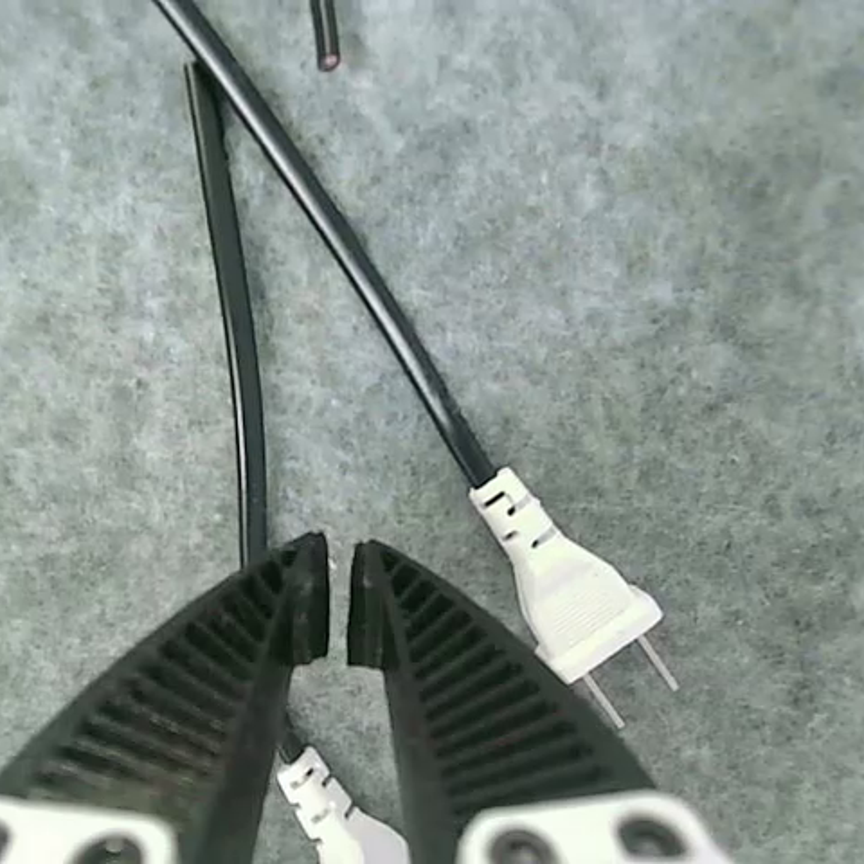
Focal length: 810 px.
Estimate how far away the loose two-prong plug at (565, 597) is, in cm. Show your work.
True size: about 1.8 cm
Opposite edges: (533, 630), (603, 560)
Apparent size = sqrt((603 - 533)^2 + (630 - 560)^2) = 99 px
Distance from the camera = focal length * true size / apparent size = 810 * 1.8 / 99 = 14.7 cm
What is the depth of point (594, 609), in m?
0.15
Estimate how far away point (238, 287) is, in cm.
14.6
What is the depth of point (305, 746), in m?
0.16
